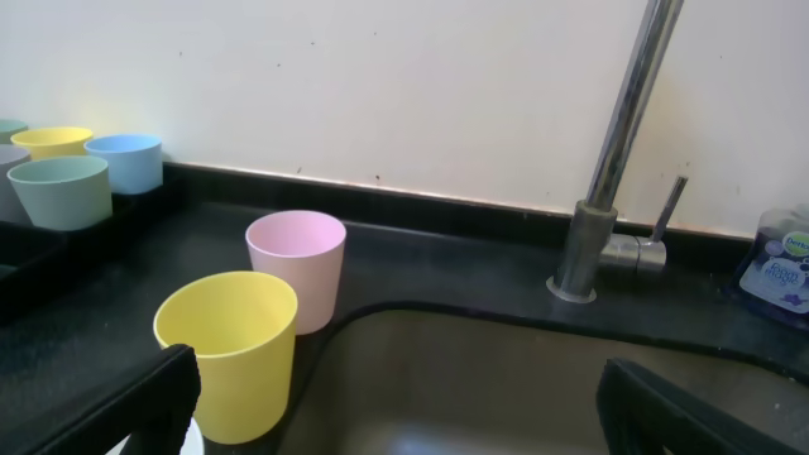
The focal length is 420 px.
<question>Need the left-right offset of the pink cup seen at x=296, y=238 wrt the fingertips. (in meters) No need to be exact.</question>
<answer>0.10 m to the left</answer>
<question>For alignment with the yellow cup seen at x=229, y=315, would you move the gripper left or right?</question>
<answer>Left</answer>
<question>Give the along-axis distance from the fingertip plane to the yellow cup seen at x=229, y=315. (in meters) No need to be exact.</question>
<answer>0.14 m</answer>
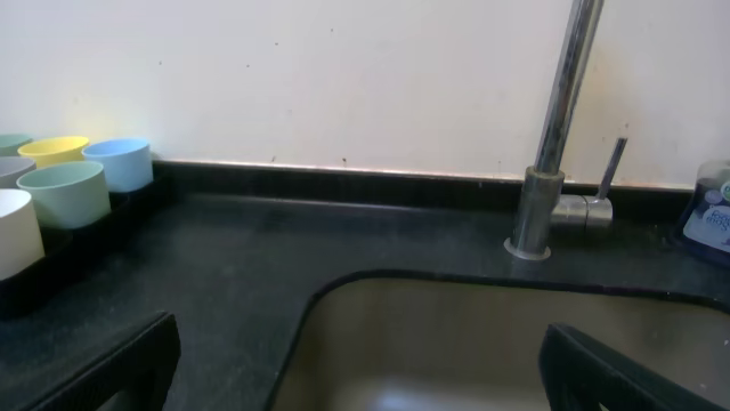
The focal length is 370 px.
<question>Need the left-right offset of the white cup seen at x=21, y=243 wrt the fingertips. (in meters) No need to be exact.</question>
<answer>0.31 m to the left</answer>
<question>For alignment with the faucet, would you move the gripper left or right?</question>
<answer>Right</answer>
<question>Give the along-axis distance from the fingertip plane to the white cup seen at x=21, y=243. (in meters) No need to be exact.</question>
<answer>0.20 m</answer>
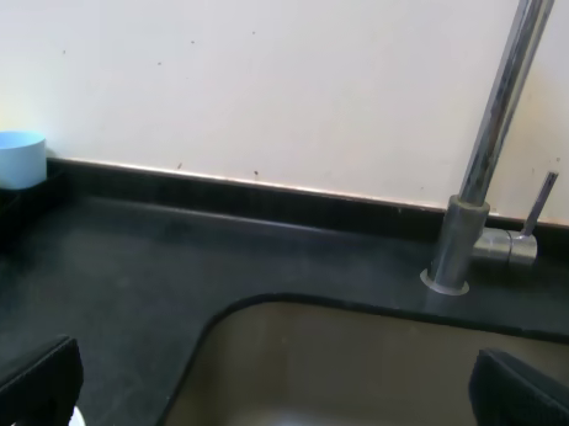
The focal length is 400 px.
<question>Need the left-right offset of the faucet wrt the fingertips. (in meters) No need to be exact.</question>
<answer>0.17 m to the right</answer>
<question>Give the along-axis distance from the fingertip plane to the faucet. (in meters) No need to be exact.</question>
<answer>0.26 m</answer>
